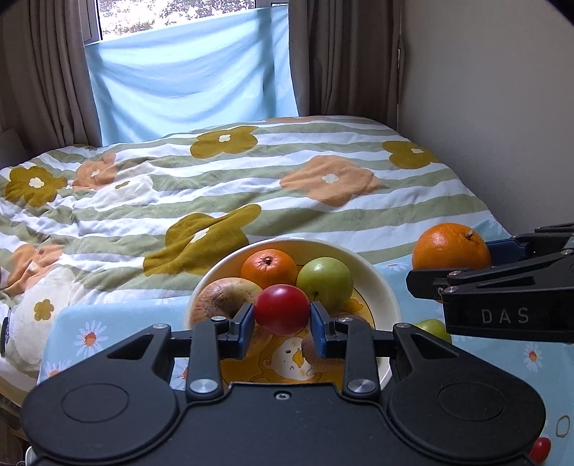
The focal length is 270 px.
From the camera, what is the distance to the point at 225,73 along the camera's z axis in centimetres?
116.9

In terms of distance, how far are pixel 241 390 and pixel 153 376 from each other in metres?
0.025

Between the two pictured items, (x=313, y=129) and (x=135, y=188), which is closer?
(x=135, y=188)

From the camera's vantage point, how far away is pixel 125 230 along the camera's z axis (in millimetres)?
668

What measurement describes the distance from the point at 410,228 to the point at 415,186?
7.64 inches

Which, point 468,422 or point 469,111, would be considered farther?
point 469,111

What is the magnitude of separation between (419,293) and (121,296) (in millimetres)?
559

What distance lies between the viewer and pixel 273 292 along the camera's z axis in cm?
14.4

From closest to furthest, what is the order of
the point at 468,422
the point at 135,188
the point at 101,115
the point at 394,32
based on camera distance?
the point at 468,422
the point at 135,188
the point at 394,32
the point at 101,115

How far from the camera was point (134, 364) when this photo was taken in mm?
65

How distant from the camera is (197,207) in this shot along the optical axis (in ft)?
2.346

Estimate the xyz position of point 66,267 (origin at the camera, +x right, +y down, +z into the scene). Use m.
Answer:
(-0.608, 0.052, 0.568)

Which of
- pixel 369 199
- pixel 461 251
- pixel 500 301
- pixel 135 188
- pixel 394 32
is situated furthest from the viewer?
pixel 394 32

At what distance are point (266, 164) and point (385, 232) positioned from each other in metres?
0.453

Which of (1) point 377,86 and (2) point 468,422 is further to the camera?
(1) point 377,86

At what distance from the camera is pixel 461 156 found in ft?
2.839

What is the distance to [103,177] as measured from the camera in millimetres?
876

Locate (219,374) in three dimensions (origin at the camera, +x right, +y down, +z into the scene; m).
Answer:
(-0.018, 0.035, 0.067)

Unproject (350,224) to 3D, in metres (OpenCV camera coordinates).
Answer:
(0.164, -0.060, 0.636)

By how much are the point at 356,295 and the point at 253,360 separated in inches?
4.90

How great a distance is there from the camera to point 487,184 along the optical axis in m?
0.761

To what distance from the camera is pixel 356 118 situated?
1.181 metres

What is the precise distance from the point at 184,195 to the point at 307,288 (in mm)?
645
